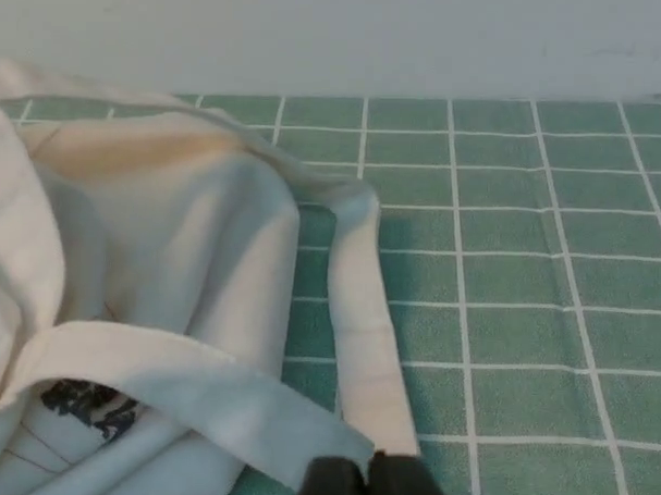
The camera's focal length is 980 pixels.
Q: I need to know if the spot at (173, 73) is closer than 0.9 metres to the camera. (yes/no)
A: Yes
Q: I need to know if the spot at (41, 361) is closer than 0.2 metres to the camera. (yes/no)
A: No
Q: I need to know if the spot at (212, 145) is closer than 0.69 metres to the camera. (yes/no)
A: Yes
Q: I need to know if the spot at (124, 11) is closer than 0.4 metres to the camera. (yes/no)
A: No
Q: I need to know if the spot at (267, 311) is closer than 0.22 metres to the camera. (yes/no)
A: No
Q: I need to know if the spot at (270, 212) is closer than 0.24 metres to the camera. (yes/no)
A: No
